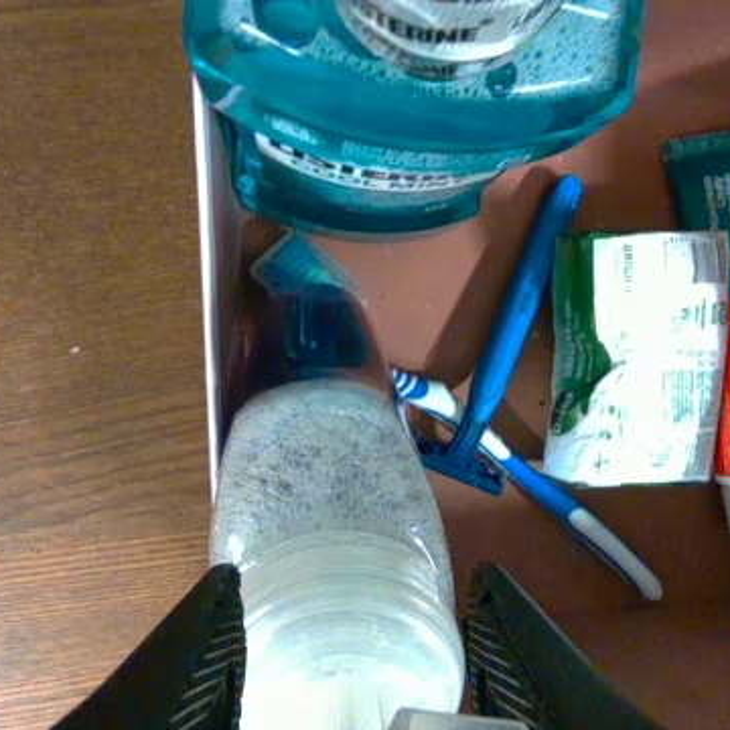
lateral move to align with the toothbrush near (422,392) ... Right 21 mm
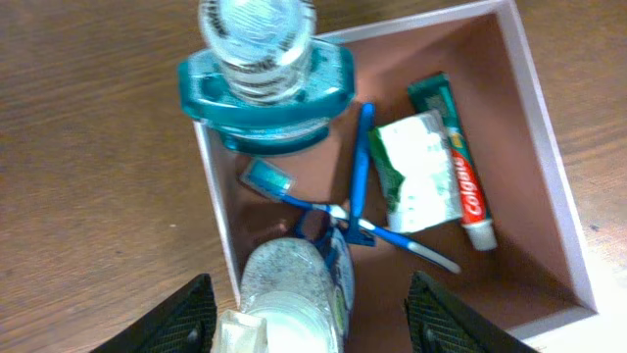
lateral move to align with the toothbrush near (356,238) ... Right 33 mm
